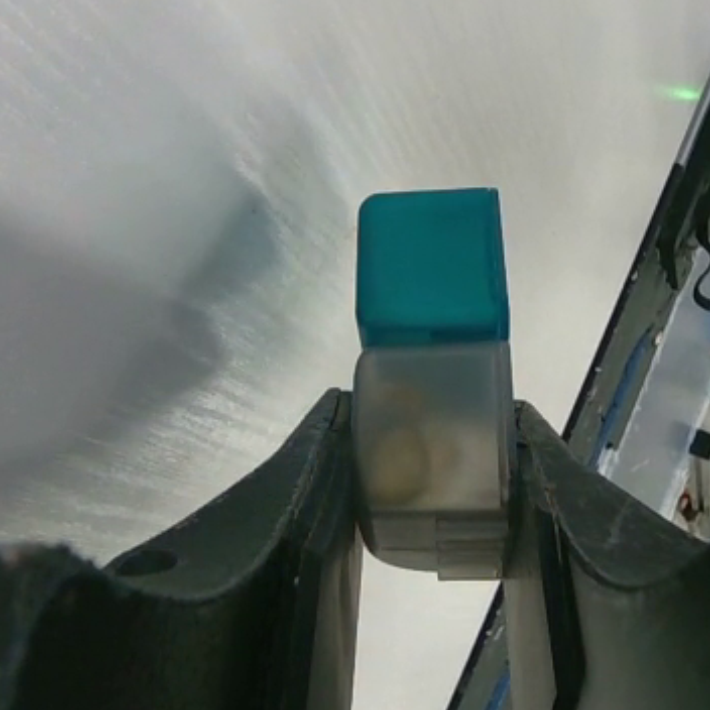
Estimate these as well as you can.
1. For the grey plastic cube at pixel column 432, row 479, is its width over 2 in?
No
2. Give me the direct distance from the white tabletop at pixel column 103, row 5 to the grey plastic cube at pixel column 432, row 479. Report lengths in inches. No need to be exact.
3 in
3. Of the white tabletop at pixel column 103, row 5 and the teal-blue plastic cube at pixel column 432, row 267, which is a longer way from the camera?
The teal-blue plastic cube
